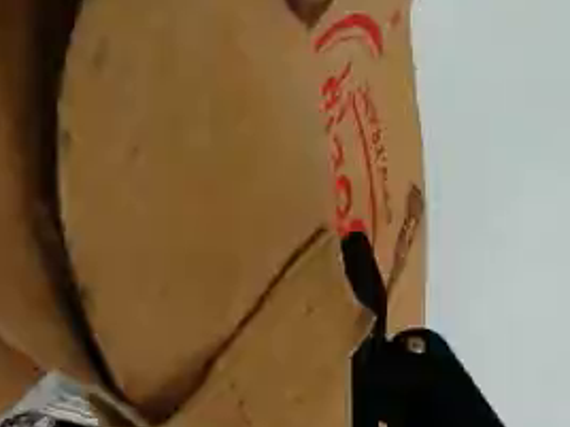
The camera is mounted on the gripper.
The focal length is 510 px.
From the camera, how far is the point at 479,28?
579 mm
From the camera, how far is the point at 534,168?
625 mm
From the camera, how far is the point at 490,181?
631 mm
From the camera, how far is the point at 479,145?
618 mm
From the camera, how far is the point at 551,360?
700 mm
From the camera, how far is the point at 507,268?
663 mm
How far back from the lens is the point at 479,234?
651 mm
